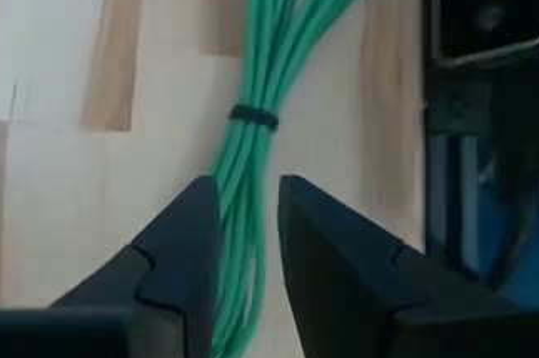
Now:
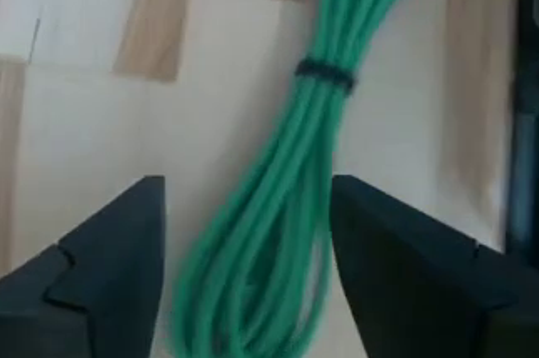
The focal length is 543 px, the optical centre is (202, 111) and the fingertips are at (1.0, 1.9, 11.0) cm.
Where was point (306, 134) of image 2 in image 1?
[238, 167]
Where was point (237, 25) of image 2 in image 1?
[178, 81]
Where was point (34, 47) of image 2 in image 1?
[13, 108]
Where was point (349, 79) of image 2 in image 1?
[272, 120]
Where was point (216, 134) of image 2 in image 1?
[165, 174]
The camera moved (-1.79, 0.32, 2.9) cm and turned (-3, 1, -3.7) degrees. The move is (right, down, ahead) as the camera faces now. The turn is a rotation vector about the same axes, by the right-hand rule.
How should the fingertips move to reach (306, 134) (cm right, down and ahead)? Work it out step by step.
Same point in image 1: (238, 167)
Lens distortion: small
Without the rotation = (238, 167) rotated by (3, -1, 3.7) degrees = (226, 140)
Parallax in x = 226 − 306 = -80 px
Pixels from centre = 226 − 202 = 24 px
Depth = (focal length × move right − pixels from centre × move ahead) ÷ parallax = (543 × (-1.79) − 24 × 2.9) ÷ (-80) = (-971.97 − 69.6) ÷ (-80) = -1041.57 ÷ (-80) = 13.0 cm
Right of the camera = (x − centre x) × depth ÷ focal length = (306 − 202) × 13.0 ÷ 543 = 2.5 cm
Down from the camera = (y − centre y) × depth ÷ focal length = (134 − 111) × 13.0 ÷ 543 = 0.6 cm
From the fingertips = (right, down, depth) − fingertips = (2.5, 0.6, 13.0) − (1.0, 1.9, 11.0) = (1.5, -1.3, 2.0) cm
Between the fingers? no
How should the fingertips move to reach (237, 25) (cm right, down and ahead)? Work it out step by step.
Same point in image 1: (178, 81)
Lens distortion: small
Without the rotation = (178, 81) rotated by (3, -1, 3.7) degrees = (171, 51)
Parallax in x = 171 − 237 = -66 px
Pixels from centre = 171 − 202 = -31 px
Depth = (focal length × move right − pixels from centre × move ahead) ÷ parallax = (543 × (-1.79) − (-31) × 2.9) ÷ (-66) = (-971.97 − (-89.9)) ÷ (-66) = -882.07 ÷ (-66) = 13.4 cm
Right of the camera = (x − centre x) × depth ÷ focal length = (237 − 202) × 13.4 ÷ 543 = 0.9 cm
Down from the camera = (y − centre y) × depth ÷ focal length = (25 − 111) × 13.4 ÷ 543 = -2.1 cm
From the fingertips = (right, down, depth) − fingertips = (0.9, -2.1, 13.4) − (1.0, 1.9, 11.0) = (-0.1, -4.0, 2.4) cm
Between the fingers? no
